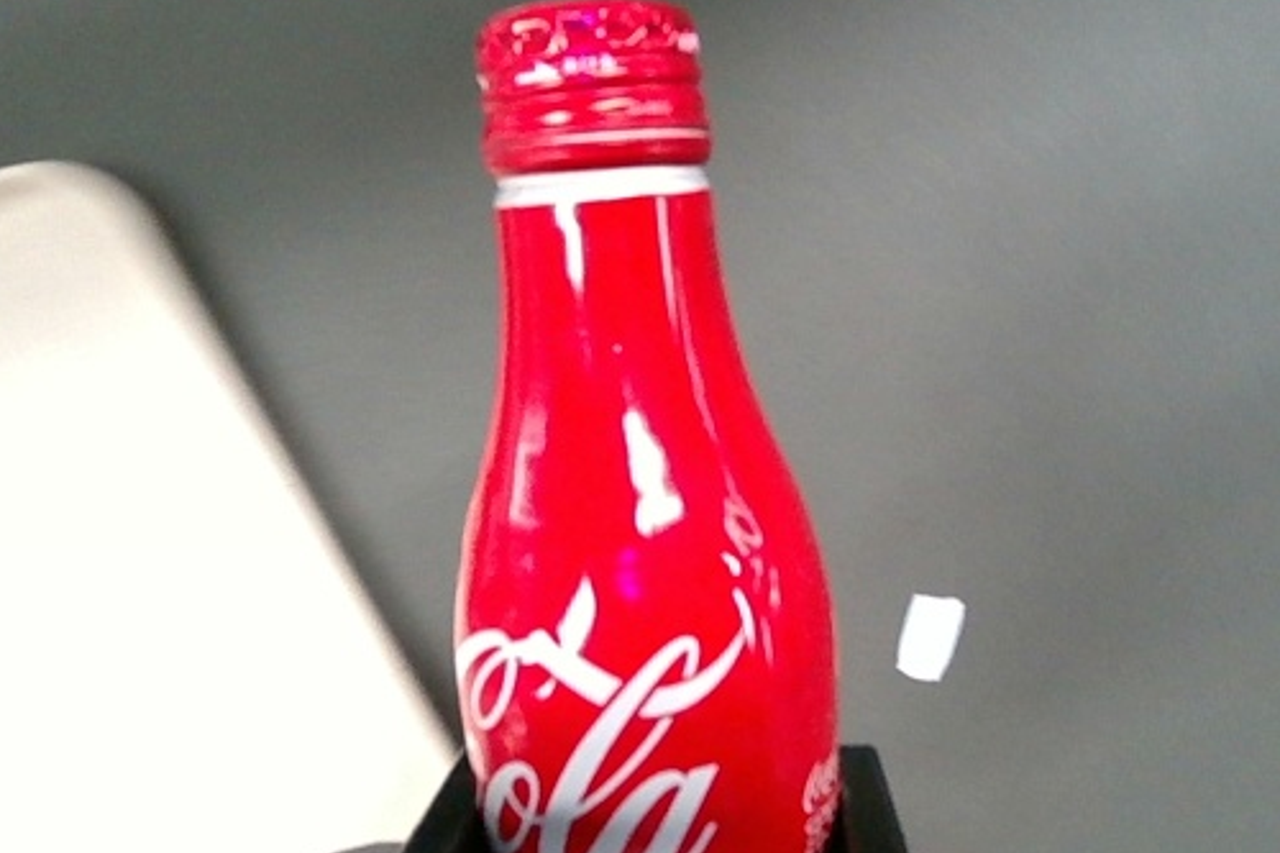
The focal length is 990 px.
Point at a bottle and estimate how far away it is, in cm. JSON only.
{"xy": [643, 618], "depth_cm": 11.0}
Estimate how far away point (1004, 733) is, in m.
0.360
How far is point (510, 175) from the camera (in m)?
0.112
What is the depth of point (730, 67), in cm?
34.0
